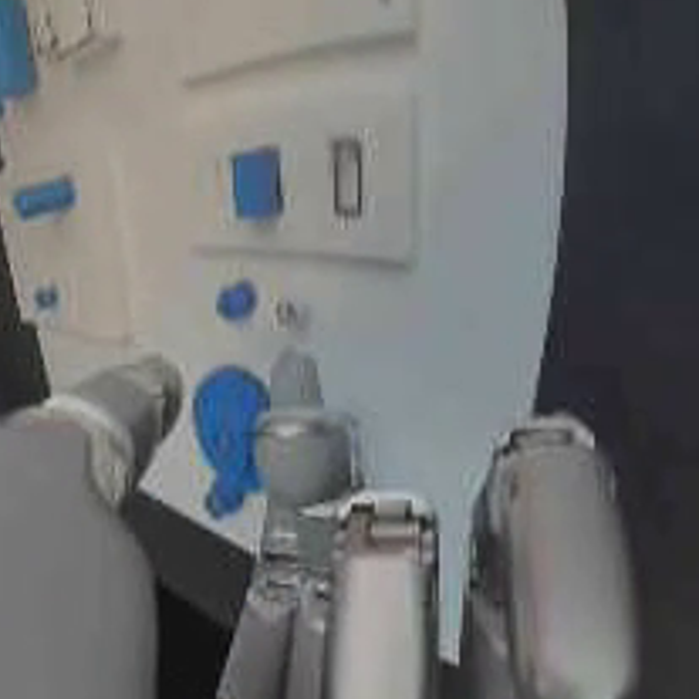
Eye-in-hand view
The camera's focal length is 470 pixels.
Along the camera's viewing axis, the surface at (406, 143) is 17.0 centimetres out.
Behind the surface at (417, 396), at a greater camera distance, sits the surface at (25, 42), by 3.5 centimetres.
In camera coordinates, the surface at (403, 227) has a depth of 17.9 centimetres.
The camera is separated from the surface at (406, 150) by 17.1 centimetres.
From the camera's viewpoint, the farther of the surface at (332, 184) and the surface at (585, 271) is the surface at (332, 184).
